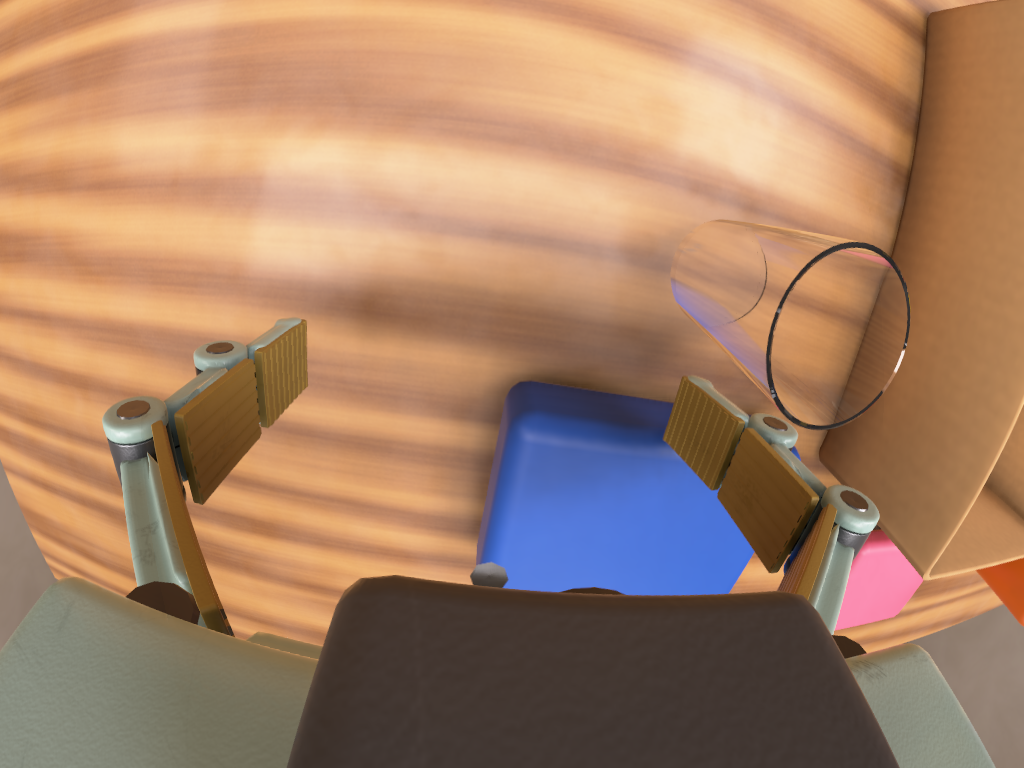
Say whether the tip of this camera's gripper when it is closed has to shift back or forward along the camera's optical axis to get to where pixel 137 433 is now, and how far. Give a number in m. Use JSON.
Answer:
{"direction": "back", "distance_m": 0.107}

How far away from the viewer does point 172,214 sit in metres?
0.209

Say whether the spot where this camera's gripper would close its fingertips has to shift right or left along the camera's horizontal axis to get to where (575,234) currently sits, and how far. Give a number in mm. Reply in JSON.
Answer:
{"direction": "right", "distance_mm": 37}

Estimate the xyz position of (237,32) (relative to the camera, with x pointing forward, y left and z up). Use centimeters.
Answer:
(17.1, 14.4, 18.5)

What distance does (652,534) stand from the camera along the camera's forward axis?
0.778 ft

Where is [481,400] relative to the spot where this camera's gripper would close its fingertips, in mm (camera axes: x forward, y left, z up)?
(57, 12, -12)

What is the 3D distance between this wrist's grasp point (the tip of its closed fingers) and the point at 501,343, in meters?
0.048

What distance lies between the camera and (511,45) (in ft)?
0.611

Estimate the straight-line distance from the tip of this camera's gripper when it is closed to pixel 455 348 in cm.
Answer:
5.3

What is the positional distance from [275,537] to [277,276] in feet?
0.628

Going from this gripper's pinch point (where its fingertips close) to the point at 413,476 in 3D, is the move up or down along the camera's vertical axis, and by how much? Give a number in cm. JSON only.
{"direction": "down", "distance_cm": 5.9}

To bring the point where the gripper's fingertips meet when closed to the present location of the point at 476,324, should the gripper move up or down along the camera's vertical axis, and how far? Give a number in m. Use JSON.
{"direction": "up", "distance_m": 0.029}

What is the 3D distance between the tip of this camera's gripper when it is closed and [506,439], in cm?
3.2

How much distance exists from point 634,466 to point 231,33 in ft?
1.014

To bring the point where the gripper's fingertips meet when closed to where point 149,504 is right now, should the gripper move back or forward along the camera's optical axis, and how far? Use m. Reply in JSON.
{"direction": "back", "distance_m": 0.119}

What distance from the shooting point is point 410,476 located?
0.283m

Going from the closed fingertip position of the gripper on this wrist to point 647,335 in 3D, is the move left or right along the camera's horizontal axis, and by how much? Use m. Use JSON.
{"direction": "right", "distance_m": 0.079}

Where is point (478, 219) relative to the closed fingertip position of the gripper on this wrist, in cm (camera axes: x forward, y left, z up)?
(1.7, 1.1, 7.8)

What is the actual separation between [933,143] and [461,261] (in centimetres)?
29.9

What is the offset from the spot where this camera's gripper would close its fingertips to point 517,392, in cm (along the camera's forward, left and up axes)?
(3.2, -0.8, -0.7)
